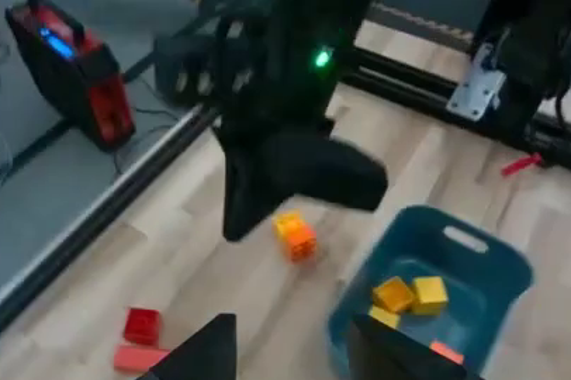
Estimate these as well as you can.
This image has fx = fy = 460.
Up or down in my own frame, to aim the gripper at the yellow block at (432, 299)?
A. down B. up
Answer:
A
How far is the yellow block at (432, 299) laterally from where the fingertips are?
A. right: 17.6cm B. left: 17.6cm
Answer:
A
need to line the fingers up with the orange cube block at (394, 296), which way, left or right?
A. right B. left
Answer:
A
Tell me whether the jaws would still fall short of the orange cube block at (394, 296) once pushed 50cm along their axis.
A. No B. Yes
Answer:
A
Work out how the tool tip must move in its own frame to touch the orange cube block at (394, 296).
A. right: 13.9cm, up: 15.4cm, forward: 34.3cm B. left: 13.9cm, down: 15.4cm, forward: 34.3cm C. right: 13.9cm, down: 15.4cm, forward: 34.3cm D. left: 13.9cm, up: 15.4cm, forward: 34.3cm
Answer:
C
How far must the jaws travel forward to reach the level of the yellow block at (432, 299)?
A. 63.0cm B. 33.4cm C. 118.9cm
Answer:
B
